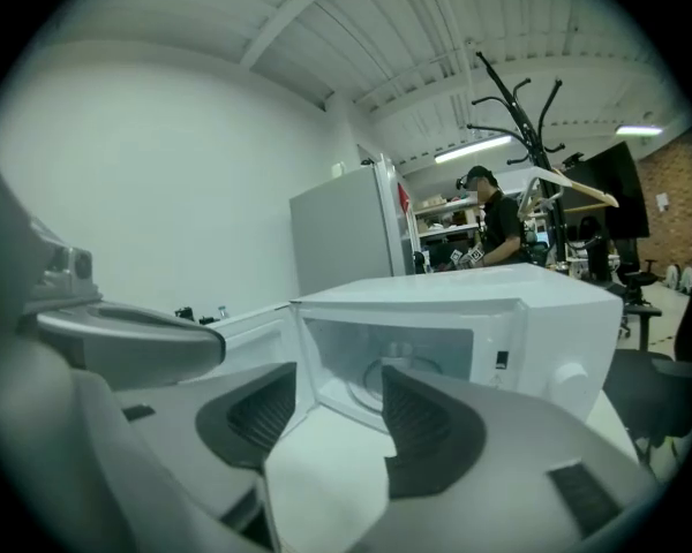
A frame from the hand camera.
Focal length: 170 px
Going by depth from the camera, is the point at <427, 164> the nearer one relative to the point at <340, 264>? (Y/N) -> N
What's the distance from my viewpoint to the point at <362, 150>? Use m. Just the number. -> 1.39
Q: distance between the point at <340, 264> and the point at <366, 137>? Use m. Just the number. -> 1.55
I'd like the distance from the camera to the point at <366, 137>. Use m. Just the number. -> 1.50
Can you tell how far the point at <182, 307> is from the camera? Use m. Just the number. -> 0.53
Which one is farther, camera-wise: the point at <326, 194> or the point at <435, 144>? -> point at <435, 144>
